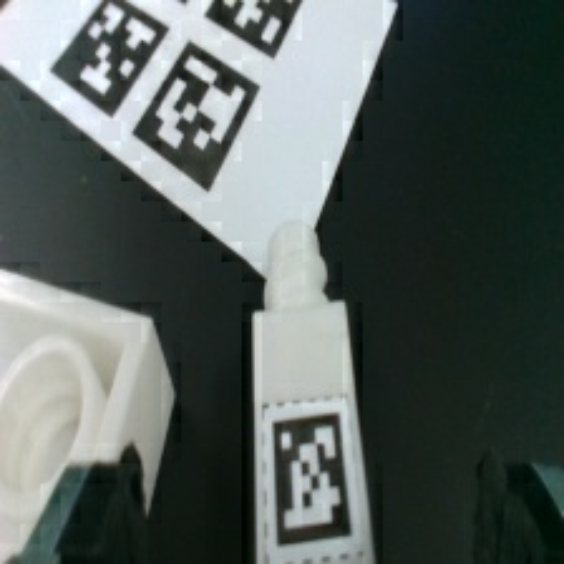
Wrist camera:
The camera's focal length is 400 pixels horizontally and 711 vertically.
- i need the depth for pixel (162, 378)
A rough figure will do. Say it as you would aloud.
- Fourteen centimetres.
- Depth reading at pixel (507, 46)? A rough figure will do. Say it as you would aloud.
- Twenty-two centimetres.
- Find the depth of pixel (497, 152). A rough figure will do. Say it as you would aloud.
- Nineteen centimetres.
- Estimate depth: pixel (13, 421). A rough figure will do. Say it as you would aloud.
- Thirteen centimetres.
- Estimate depth: pixel (280, 273). A rough figure will do. Say it as you would aloud.
- Fourteen centimetres.
- For this image, determine the depth of pixel (39, 167). A rough figure will do. Say it as you would aloud.
- Twenty centimetres.
- How far is pixel (39, 167) to pixel (162, 378)? A rough figure will do. Say it as you would aloud.
- Eleven centimetres.
- Say how far pixel (13, 421) is from pixel (290, 152). A rough figure will do. Say it as you would aloud.
- Thirteen centimetres.
